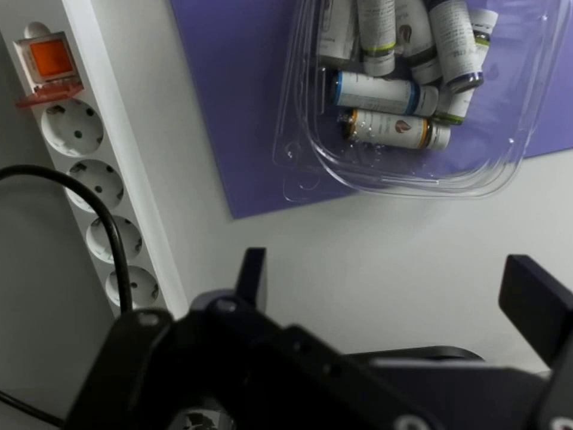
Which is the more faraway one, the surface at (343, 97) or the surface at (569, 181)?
surface at (569, 181)
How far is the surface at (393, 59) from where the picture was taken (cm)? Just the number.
30.5
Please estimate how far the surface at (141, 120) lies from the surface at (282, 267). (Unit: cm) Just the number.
16.7
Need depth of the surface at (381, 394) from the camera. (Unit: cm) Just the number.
7.5
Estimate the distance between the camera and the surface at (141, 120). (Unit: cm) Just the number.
34.0
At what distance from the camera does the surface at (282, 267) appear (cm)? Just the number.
38.8
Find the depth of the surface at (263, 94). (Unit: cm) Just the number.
33.3
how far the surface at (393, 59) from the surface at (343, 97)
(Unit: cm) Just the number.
4.3
